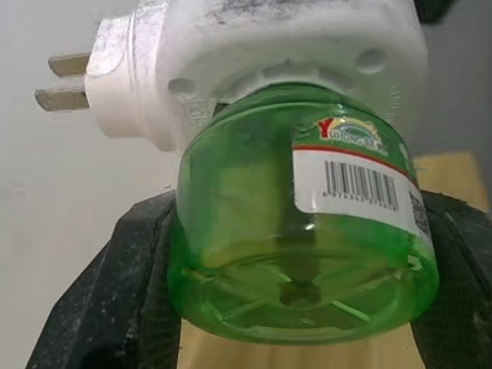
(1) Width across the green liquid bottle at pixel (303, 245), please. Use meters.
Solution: Around 0.036 m, I'd say.
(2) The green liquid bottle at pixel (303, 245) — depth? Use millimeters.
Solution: The camera is 61 mm from the green liquid bottle at pixel (303, 245).
